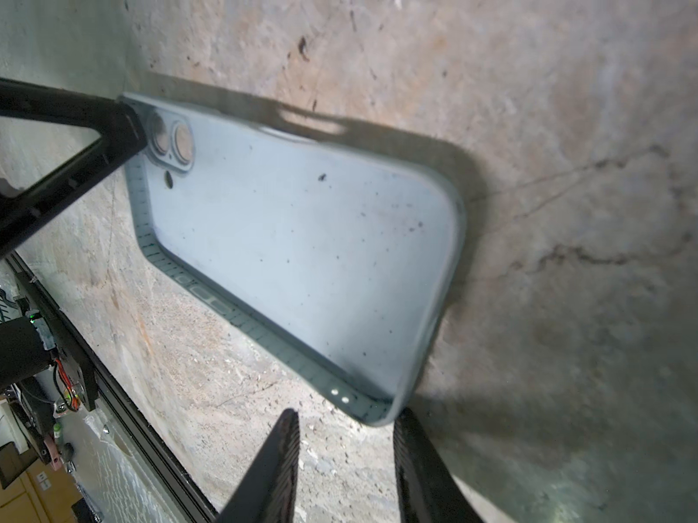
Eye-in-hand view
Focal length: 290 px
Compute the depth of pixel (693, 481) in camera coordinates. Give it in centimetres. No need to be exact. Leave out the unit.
6
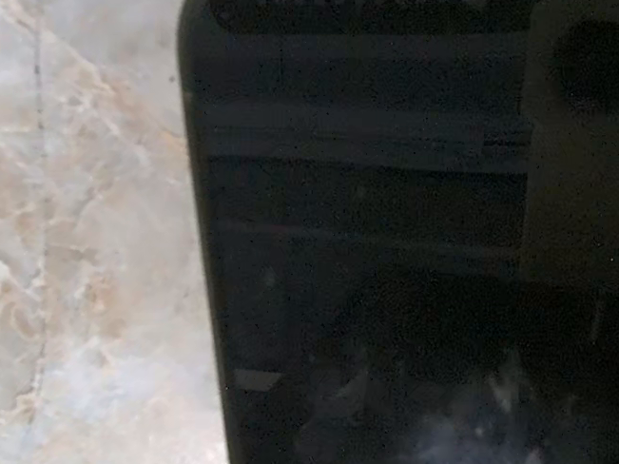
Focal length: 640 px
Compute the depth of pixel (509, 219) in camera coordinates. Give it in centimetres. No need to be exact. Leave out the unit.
8
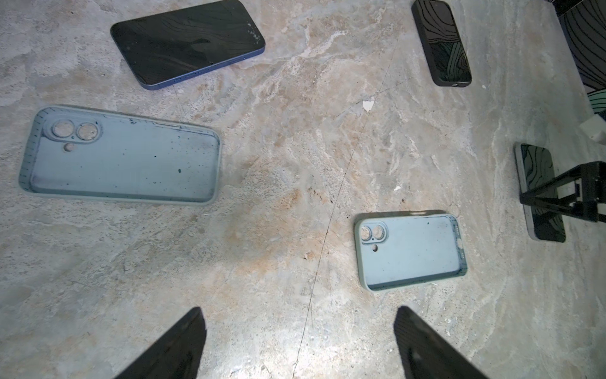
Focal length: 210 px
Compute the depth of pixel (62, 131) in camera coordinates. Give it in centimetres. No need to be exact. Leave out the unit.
19
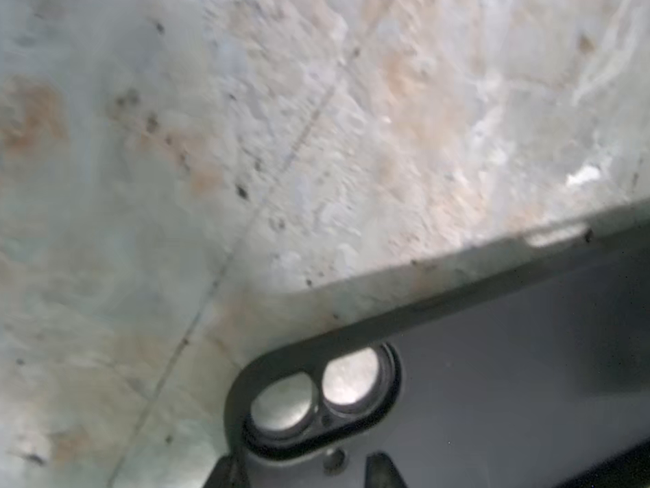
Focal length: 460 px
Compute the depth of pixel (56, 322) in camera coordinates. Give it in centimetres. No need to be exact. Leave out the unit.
9
